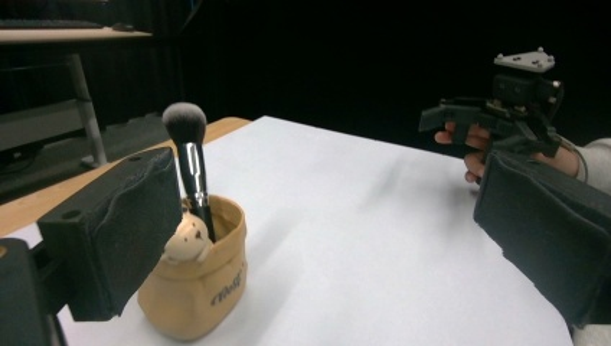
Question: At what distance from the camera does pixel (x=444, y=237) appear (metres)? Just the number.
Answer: 0.363

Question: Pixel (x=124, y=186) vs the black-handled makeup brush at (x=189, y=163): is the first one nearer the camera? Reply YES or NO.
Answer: YES

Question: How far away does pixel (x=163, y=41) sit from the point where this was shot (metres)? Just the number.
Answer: 1.260

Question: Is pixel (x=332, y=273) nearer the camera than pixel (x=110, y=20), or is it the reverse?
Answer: pixel (x=332, y=273)

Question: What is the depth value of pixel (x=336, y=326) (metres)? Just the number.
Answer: 0.249

